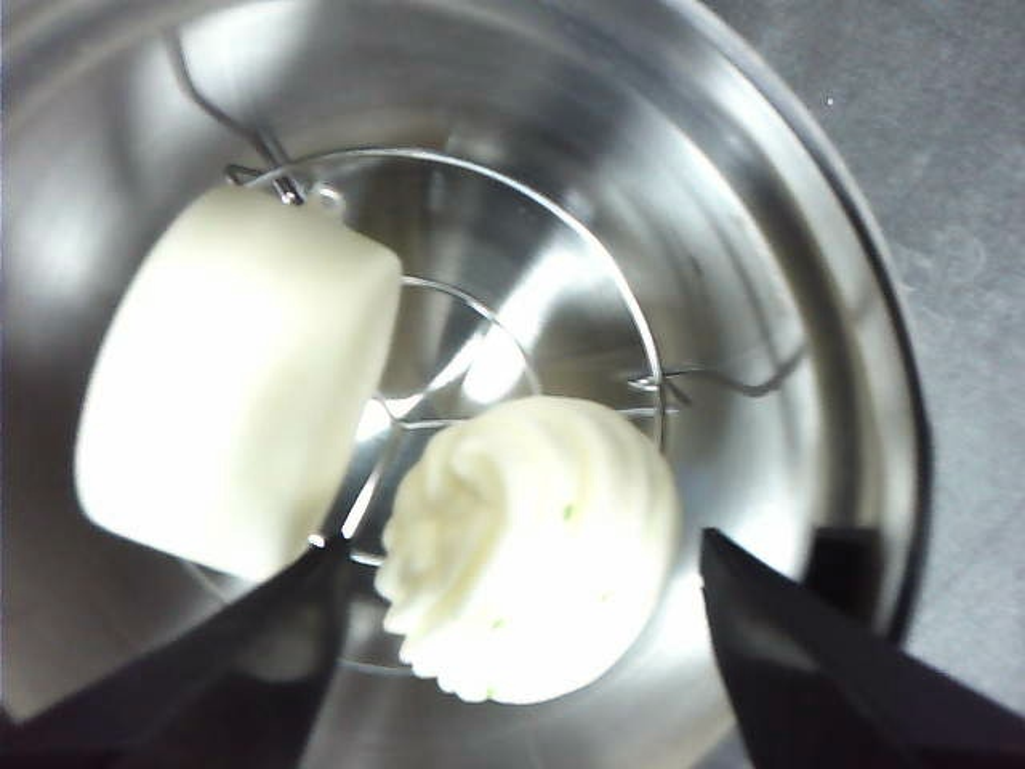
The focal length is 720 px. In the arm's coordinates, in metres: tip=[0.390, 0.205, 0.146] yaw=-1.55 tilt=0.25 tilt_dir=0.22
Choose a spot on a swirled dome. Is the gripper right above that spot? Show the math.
Swirled dome: pixel (529, 545)
Where the gripper would land: (531, 555)
Offset right in the image ≈ -0.001 m
Offset up in the image ≈ 0.004 m
Image right, in the arm's axes = (cos(yaw), sin(yaw)) = (cos(-1.55), sin(-1.55)) = (0.021, -1.000)
Image up, in the arm's axes = (-sin(yaw), cos(yaw)) = (1.000, 0.021)
Move = offset right × image right + offset up × image up = -0.001 × (0.021, -1.000) + 0.004 × (1.000, 0.021) = (0.004, 0.001) m
Target = tip + move = (0.390, 0.205) + (0.004, 0.001) = (0.394, 0.206) m
Distance to move = √(0.004² + 0.001²) = 0.004 m
Lined up (within 0.02 m)? 0.004 < 0.02, so yes
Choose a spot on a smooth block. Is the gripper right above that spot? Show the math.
Smooth block: pixel (233, 394)
Where the gripper would land: (531, 555)
Offset right in the image ≈ -0.042 m
Offset up in the image ≈ 0.030 m
Image right, in the arm's axes = (cos(yaw), sin(yaw)) = (cos(-1.55), sin(-1.55)) = (0.021, -1.000)
Image up, in the arm's axes = (-sin(yaw), cos(yaw)) = (1.000, 0.021)
Move = offset right × image right + offset up × image up = -0.042 × (0.021, -1.000) + 0.030 × (1.000, 0.021) = (0.029, 0.043) m
Target = tip + move = (0.390, 0.205) + (0.029, 0.043) = (0.419, 0.248) m
Distance to move = √(0.029² + 0.043²) = 0.052 m
Lined up (within 0.02 m)? 0.052 ≥ 0.02, so no
